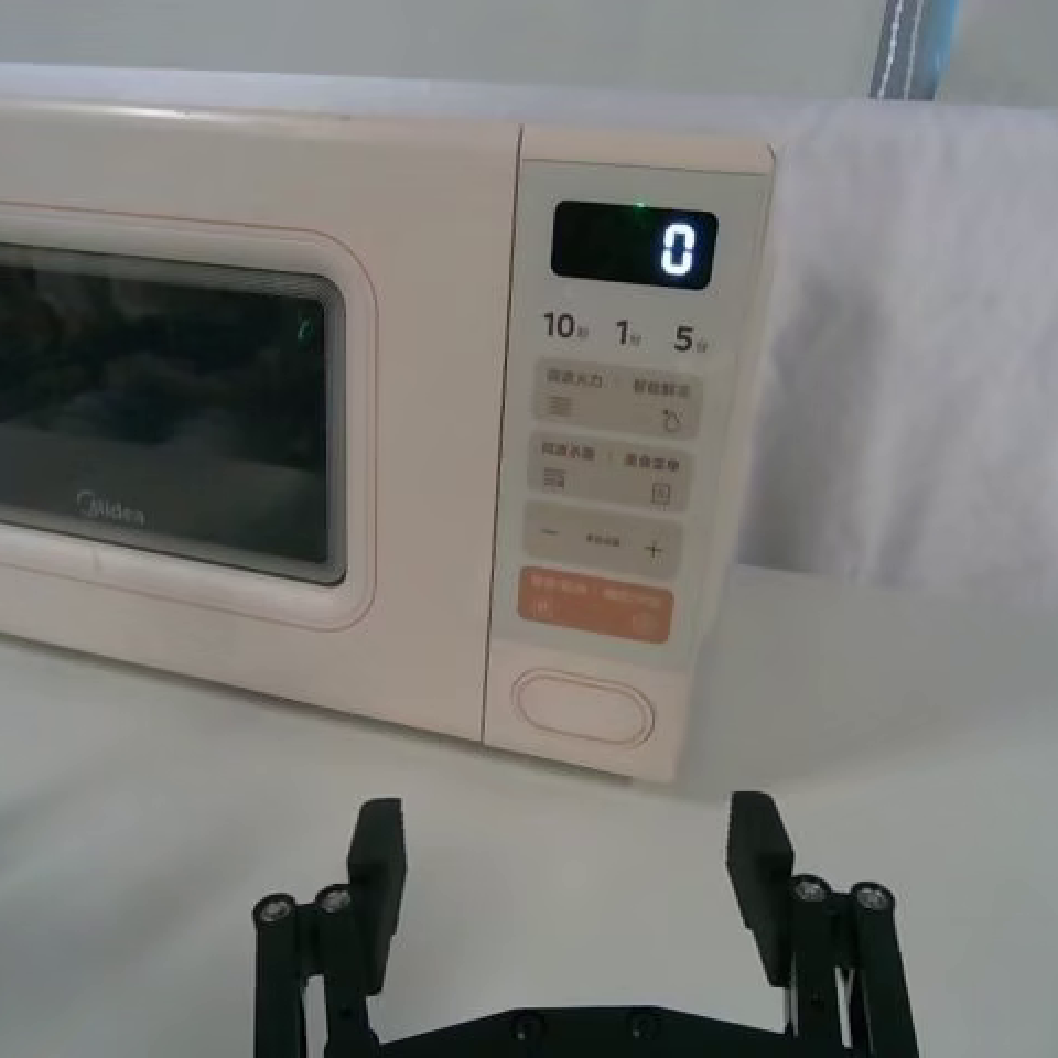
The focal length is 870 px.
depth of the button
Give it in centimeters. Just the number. 34.4
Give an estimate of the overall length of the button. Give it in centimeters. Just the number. 5.8
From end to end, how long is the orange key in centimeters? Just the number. 5.8
